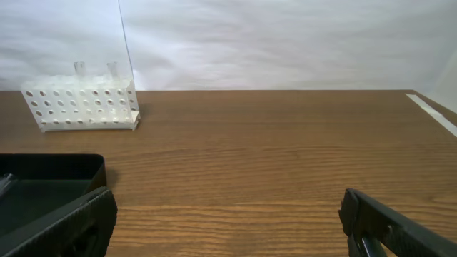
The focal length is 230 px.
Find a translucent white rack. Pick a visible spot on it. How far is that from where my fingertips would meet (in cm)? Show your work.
Where the fingertips would meet: at (229, 199), depth ~ 9.8 cm
Translucent white rack: at (80, 102), depth ~ 42.3 cm
Ahead = object depth - fingertip depth = 42.3 - 9.8 = 32.5 cm
Right of the fingertips ~ -27.2 cm
Down from the fingertips ~ -8.1 cm
Straight-line distance = sqrt(ahead**2 + right**2 + down**2) = sqrt(32.5**2 + (-27.2)**2 + (-8.1)**2) = 43.1 cm
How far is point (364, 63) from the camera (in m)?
0.619
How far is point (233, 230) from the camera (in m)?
0.279
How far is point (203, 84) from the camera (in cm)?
62.2
